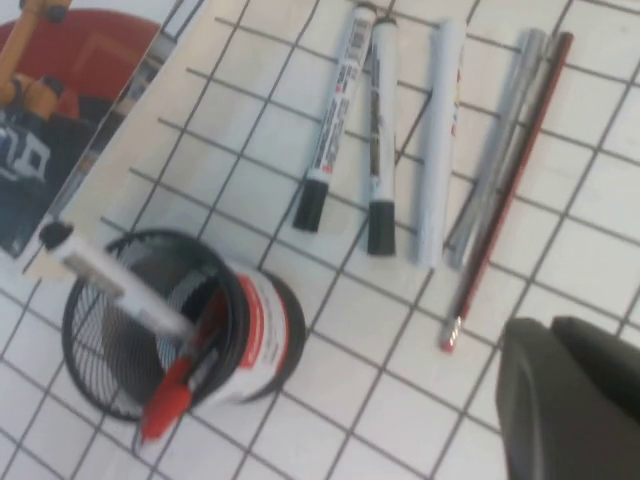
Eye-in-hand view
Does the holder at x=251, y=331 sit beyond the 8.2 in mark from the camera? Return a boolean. True
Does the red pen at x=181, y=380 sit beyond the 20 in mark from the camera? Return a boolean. False
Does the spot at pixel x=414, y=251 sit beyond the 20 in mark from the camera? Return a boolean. False
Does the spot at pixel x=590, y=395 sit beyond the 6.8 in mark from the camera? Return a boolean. False
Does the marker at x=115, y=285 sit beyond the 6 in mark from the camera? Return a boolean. True
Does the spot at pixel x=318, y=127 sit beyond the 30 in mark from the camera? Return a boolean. False
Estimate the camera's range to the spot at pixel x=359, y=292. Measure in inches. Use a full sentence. The spot at pixel x=359, y=292 appears at a camera distance of 13.8 in.
